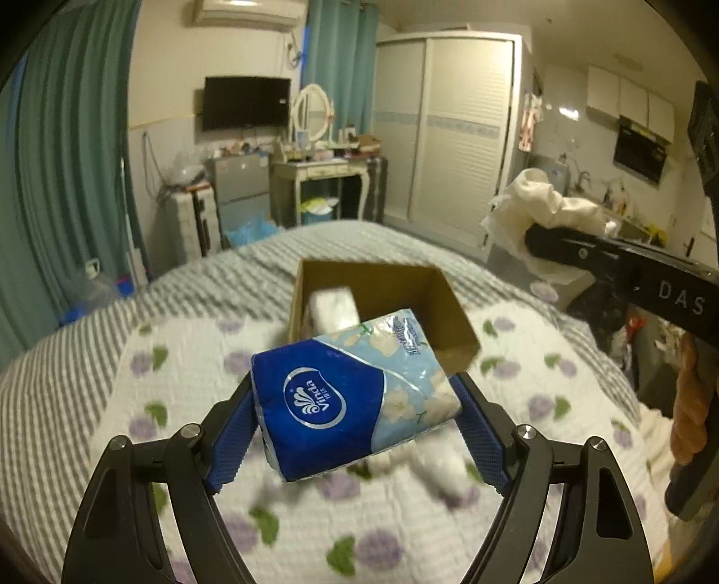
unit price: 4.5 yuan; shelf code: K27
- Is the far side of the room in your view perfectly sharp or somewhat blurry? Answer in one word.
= Blurry
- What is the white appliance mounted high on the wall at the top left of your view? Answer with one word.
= Air-conditioner
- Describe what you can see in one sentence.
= A gripper holds a blue Vinda tissue pack in front of an open cardboard box on a bed, with a second gripper holding something white and crumpled on the right, in a room with teal curtains and a white wardrobe.
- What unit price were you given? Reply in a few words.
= 4.5 yuan
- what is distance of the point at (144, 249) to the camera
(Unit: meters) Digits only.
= 1.550
